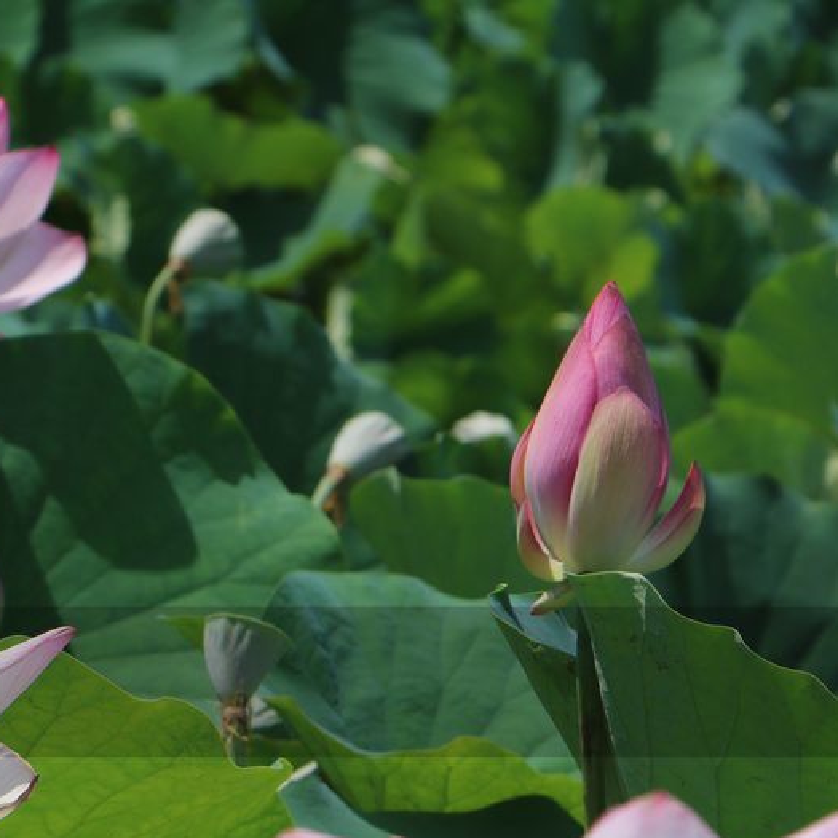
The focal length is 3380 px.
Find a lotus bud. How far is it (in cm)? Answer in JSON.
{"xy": [600, 460], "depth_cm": 137.1}
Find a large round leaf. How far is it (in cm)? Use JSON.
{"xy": [123, 500], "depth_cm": 183.8}
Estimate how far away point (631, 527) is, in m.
1.385
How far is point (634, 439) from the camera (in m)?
1.364
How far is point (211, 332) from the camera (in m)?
2.117
